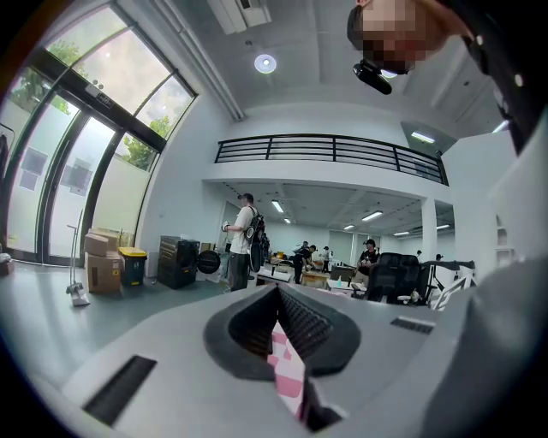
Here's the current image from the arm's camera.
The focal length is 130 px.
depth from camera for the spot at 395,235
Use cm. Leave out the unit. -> 526.1
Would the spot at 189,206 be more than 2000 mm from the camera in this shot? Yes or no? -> Yes
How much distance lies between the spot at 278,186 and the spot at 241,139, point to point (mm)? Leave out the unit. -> 1705
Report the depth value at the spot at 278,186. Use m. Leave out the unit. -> 3.173
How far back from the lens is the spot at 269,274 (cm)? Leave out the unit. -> 233.9
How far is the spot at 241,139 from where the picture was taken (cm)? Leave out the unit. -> 315.6
